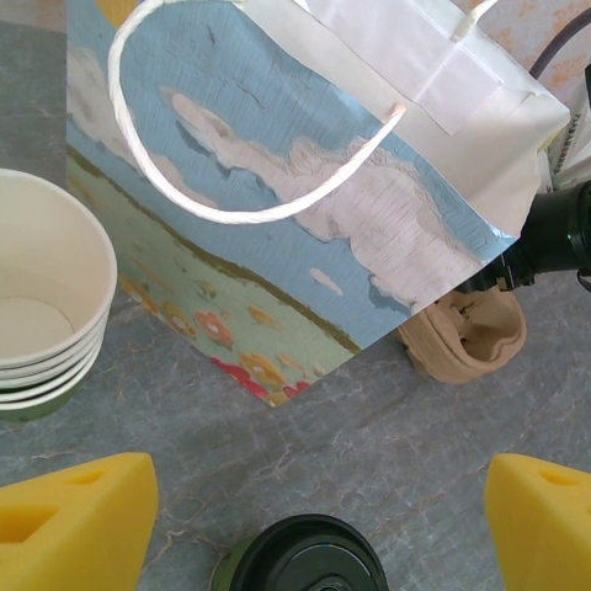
In a 1x2 grid whose cells are indexed by increasing x, which cell contains the white twine handle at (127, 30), column 0 or column 1?
Answer:
Column 0
To move the view from the white twine handle over to the brown cup carrier, should the camera pan left or right?
Answer:
Right
Would a stick that only spans the distance from the camera to the black lid be long enough to touch the white twine handle from the camera?
Answer:
Yes
Turn this picture upside down. Is the brown cup carrier then on the right or left of the black lid?
Answer:
Left
Suppose the white twine handle and the black lid were aligned directly in front of the lens, one behind the other. Which would be hidden, the black lid or the white twine handle?
Answer:
The black lid
